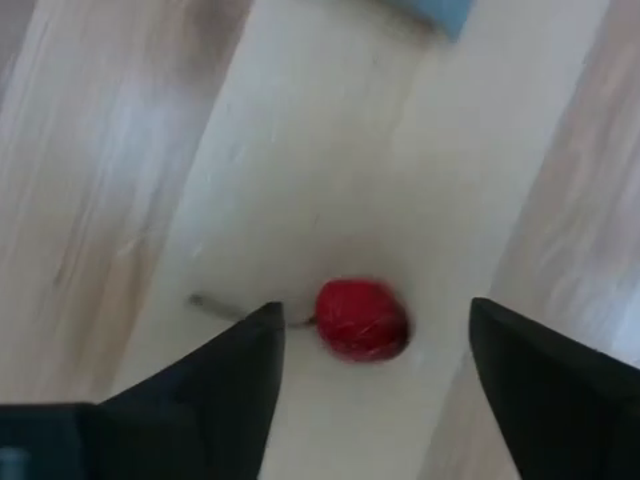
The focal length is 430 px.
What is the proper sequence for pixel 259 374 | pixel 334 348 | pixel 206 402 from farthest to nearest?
pixel 334 348, pixel 259 374, pixel 206 402

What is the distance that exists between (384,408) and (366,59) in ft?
0.316

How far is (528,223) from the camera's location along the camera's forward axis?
12.2cm

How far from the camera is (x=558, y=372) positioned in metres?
0.068

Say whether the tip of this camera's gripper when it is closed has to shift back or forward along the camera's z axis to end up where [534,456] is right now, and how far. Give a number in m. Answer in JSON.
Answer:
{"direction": "back", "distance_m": 0.032}

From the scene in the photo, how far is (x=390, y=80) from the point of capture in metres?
0.112

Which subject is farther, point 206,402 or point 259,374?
point 259,374

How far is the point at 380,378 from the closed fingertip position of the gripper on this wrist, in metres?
0.024

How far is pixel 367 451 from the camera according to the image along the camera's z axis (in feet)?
0.408

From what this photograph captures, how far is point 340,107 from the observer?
0.112 m

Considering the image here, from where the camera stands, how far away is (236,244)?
112 mm

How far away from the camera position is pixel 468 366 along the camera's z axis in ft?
0.411

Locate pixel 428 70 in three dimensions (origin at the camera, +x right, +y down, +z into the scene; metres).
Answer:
(0.029, -0.045, 0.113)

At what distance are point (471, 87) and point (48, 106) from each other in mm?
106

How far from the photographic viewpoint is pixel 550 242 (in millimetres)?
124

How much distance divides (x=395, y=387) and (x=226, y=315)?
52mm

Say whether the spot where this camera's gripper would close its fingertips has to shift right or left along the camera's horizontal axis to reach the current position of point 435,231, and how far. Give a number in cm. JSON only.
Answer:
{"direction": "right", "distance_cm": 1.8}

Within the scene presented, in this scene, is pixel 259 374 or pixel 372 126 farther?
pixel 372 126

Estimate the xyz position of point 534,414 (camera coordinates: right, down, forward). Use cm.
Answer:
(3.9, 3.1, 7.6)

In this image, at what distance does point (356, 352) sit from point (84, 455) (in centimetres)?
7.5

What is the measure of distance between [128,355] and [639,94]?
16.0 cm

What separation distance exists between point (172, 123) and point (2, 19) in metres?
0.042

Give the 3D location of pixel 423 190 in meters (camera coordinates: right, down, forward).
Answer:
(0.028, -0.014, 0.117)

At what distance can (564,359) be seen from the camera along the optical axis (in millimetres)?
70

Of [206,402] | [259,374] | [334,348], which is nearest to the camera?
[206,402]

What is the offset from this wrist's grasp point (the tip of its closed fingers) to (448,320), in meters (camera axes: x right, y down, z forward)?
(0.023, 0.003, 0.014)

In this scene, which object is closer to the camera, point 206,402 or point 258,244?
point 206,402
